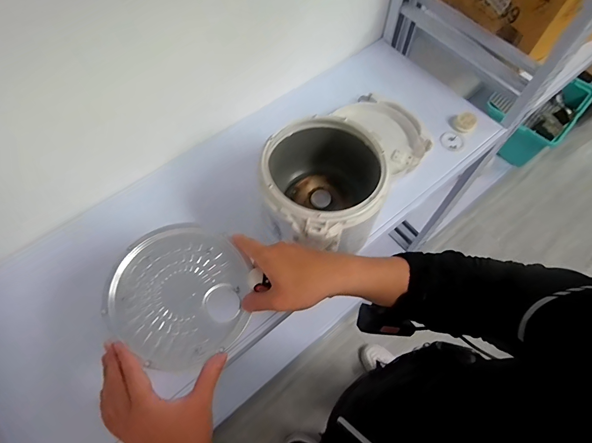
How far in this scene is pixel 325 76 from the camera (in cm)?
107.8

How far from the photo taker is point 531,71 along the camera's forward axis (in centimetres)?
79.0

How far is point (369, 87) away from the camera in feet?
3.461

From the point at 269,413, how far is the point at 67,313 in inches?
43.92

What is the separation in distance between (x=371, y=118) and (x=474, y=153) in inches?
14.38

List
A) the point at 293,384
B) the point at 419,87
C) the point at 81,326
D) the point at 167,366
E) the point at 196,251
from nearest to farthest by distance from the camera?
the point at 167,366 < the point at 196,251 < the point at 81,326 < the point at 419,87 < the point at 293,384

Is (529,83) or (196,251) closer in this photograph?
(196,251)

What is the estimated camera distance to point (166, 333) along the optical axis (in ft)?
1.479

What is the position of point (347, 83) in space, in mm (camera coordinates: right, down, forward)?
(153, -410, 1069)

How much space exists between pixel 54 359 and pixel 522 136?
184.3 centimetres

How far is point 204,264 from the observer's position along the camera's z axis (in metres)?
0.499

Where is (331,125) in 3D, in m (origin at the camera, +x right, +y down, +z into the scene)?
(0.059, -0.158, 0.597)

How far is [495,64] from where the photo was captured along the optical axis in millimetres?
846

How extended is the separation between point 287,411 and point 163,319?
4.163 ft

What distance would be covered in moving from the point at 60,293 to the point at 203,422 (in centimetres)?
42.2

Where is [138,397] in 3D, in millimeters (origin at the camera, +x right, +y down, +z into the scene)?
(-168, 187, 392)

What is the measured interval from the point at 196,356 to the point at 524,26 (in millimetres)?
1029

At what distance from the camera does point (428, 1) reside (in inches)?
36.55

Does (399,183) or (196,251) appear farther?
(399,183)

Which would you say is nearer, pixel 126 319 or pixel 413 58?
pixel 126 319

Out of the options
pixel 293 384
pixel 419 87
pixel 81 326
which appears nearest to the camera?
pixel 81 326

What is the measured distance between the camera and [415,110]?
1.011 m

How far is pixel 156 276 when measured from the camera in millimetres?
480
